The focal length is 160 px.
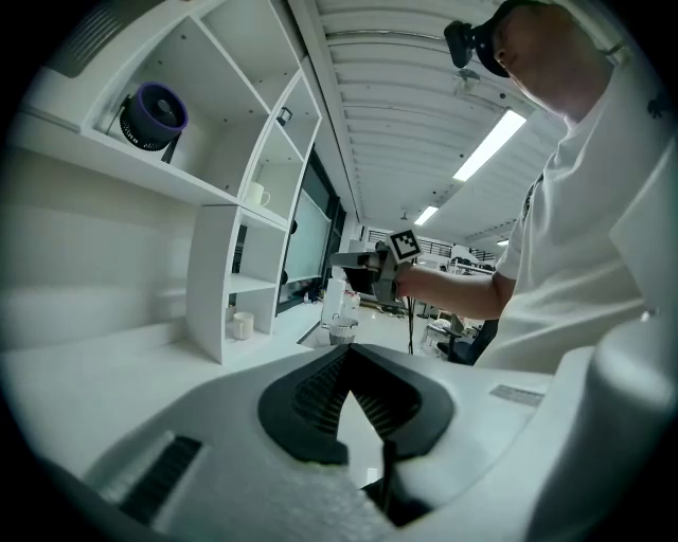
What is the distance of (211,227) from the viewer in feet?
1.345

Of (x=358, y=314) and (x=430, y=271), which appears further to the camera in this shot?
(x=358, y=314)

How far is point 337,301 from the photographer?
2.739 meters

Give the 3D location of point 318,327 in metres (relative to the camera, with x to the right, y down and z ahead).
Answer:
(-0.392, 0.985, 2.593)

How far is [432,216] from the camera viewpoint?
3.681 metres

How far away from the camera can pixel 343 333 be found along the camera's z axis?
186.6cm

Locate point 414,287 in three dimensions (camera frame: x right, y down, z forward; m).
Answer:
(0.157, 0.039, 0.324)

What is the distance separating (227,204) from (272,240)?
282mm

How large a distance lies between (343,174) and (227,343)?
2.893 meters

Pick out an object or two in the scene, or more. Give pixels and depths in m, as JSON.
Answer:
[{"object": "small cup", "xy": [242, 325], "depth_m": 0.545}, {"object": "mug", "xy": [255, 196], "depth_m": 0.521}]

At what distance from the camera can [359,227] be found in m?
4.790

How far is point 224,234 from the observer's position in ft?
1.309

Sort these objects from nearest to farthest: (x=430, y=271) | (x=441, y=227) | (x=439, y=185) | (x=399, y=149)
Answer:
(x=430, y=271) < (x=399, y=149) < (x=439, y=185) < (x=441, y=227)

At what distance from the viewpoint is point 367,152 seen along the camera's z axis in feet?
7.194

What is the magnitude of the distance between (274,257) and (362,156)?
8.291ft

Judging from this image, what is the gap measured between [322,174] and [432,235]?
3.662 metres

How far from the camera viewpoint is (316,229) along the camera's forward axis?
2801 mm

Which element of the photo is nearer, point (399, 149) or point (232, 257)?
point (232, 257)
